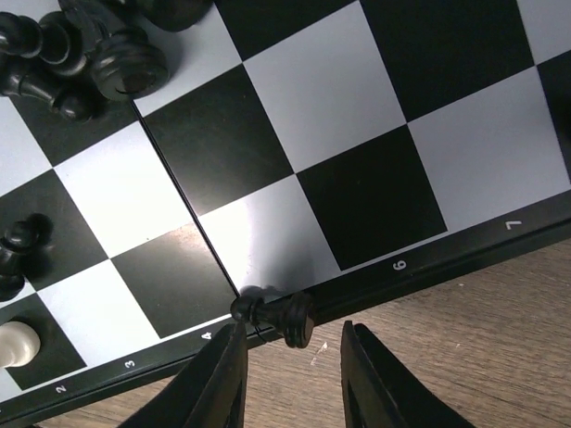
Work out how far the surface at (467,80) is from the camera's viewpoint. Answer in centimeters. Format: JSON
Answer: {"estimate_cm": 8.7}
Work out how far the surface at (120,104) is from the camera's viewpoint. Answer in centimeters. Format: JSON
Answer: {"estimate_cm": 9.9}
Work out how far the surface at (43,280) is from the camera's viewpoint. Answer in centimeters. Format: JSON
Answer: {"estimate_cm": 11.9}
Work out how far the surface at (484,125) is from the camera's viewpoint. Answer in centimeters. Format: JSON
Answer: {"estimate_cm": 9.0}
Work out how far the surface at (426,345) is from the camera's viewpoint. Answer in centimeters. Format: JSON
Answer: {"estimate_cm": 12.7}
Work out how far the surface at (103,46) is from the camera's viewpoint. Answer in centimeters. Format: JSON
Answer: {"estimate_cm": 8.2}
